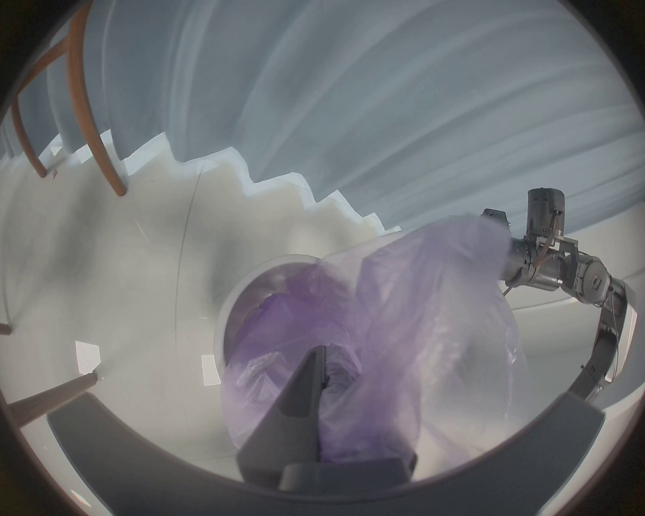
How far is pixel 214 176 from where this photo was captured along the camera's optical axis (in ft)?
1.320

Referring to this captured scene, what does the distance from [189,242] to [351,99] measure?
1.529ft

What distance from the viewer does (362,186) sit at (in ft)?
1.800

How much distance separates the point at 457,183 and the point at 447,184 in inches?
1.35

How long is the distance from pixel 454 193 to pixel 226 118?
0.713 meters

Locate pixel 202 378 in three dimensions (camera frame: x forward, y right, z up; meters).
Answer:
(0.288, -0.266, -0.263)

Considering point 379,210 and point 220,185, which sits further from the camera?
point 379,210

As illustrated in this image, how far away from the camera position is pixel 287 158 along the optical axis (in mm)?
409

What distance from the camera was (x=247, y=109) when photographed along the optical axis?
291 mm

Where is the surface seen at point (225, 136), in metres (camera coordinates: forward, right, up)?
(0.345, -0.242, 0.307)

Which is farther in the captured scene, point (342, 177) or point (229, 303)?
point (342, 177)

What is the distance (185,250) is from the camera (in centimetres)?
33.4

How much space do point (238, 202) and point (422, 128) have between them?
0.474 m

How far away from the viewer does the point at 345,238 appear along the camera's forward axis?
67.0cm

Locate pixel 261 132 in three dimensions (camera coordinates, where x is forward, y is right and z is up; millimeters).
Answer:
(318, -135, 279)

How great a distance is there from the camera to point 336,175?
0.443 meters

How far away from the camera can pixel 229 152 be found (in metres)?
0.433

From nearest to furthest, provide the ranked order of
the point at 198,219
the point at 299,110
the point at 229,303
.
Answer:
the point at 229,303 < the point at 299,110 < the point at 198,219

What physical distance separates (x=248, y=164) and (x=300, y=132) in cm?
18.5

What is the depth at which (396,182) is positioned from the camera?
19.45 inches

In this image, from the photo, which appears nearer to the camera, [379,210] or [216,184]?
[216,184]

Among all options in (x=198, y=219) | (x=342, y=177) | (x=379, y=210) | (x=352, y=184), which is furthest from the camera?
(x=379, y=210)

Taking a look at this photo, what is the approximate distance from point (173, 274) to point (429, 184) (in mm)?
720
